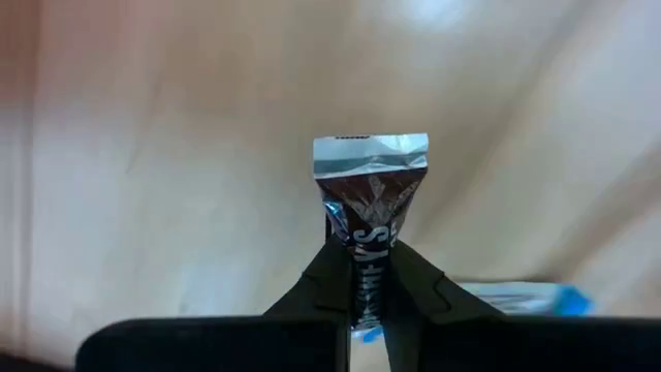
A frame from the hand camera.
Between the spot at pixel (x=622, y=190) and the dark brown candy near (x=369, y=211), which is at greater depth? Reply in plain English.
I think the spot at pixel (x=622, y=190).
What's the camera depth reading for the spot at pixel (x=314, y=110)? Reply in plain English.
The depth is 11.1 centimetres.
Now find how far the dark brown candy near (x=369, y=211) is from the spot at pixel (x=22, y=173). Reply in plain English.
Roughly 13.0 centimetres.
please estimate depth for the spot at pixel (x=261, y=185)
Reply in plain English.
12.4 centimetres from the camera.
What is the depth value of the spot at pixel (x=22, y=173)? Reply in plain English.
It's roughly 12.1 centimetres from the lens.
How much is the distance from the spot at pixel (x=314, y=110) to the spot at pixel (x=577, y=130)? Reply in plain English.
It comes to 9.1 centimetres.
